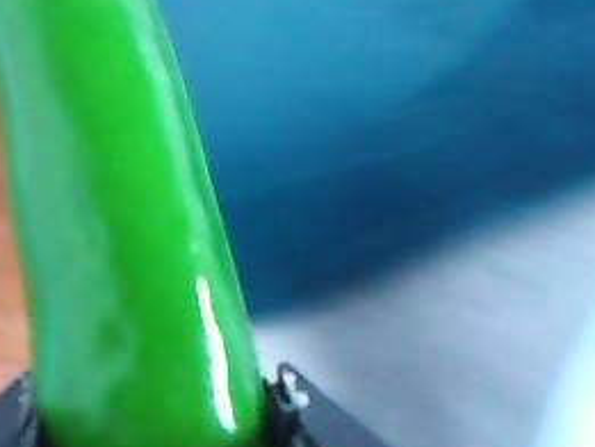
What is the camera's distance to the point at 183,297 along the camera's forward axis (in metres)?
0.114

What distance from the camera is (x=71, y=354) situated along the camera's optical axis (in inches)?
4.50

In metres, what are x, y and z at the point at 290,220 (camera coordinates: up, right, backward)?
(0.001, -0.003, -0.383)

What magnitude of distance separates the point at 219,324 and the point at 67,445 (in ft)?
0.071

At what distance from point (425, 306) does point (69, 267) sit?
286 mm

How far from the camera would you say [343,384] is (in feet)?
1.222

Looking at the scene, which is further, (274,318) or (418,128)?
(418,128)

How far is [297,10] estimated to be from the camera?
414 millimetres

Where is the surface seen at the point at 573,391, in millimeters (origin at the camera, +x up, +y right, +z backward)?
(-61, 100, -399)

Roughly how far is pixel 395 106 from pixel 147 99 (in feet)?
0.981

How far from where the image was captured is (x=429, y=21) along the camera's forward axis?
0.431 m

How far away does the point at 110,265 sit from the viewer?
0.375ft

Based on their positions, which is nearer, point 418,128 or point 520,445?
point 520,445

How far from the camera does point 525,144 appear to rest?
16.74 inches

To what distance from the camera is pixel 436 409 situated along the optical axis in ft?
1.247

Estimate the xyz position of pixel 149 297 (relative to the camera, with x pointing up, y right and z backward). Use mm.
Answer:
(-8, -16, -113)

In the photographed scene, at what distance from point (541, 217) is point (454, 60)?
0.234ft

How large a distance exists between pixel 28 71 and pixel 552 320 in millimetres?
316

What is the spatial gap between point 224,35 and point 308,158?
0.059 meters

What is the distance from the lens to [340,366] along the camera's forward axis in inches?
14.72
